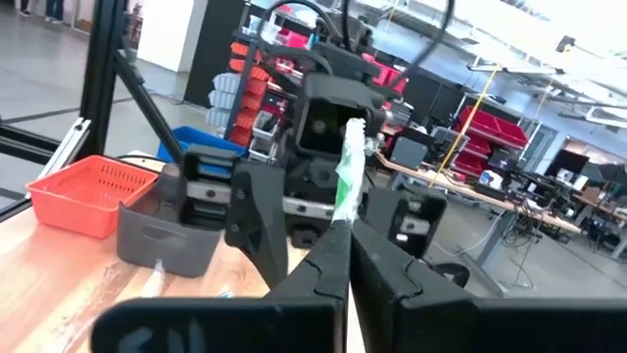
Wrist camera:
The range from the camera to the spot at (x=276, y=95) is 2.3 m.
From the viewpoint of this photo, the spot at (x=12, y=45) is 4.0 m away.
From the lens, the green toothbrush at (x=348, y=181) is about 0.1 m away.
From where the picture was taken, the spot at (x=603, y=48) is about 4.0 m away.
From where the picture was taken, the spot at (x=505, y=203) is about 2.4 m away.
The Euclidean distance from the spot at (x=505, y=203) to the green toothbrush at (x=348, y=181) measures 2.7 m.
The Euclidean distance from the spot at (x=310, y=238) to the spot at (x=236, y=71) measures 2.7 m.
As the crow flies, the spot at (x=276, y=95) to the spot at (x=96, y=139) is 1.8 m.
